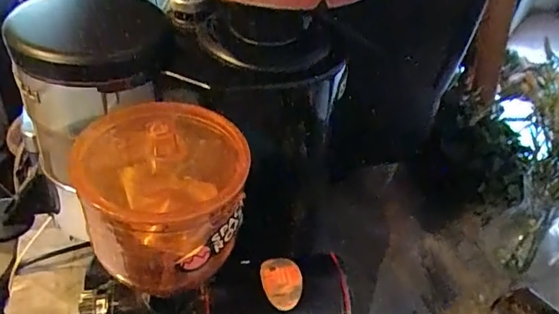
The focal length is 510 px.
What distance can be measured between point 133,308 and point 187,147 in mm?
134

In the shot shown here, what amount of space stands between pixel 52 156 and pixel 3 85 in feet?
2.78

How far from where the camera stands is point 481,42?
33.12 inches

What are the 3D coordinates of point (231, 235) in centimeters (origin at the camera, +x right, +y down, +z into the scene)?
(-3.0, 4.9, 32.1)

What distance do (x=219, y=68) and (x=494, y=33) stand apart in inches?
23.46

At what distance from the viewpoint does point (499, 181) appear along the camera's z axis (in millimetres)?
735

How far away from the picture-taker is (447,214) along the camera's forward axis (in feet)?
2.54

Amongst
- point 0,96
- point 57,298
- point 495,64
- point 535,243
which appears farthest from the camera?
point 0,96

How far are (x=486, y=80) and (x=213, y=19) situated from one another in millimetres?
662

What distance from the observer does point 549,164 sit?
617 millimetres

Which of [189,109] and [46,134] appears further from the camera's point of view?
[46,134]

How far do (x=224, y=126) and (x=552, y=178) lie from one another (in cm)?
46.5

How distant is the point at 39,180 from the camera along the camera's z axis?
488mm

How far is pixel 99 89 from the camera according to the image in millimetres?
377

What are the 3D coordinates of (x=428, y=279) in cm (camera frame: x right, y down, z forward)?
(21.3, 17.5, 72.8)

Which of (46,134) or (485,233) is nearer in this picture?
(46,134)

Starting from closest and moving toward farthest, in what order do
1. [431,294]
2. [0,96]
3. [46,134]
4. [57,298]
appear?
[46,134] → [57,298] → [431,294] → [0,96]

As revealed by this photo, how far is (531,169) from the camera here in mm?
635

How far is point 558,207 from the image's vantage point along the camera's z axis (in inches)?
24.45

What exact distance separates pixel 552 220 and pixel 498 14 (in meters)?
0.36

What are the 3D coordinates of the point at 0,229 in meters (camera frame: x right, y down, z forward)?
(-0.268, 0.069, 0.490)

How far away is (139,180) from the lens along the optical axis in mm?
370

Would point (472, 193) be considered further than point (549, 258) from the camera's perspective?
Yes
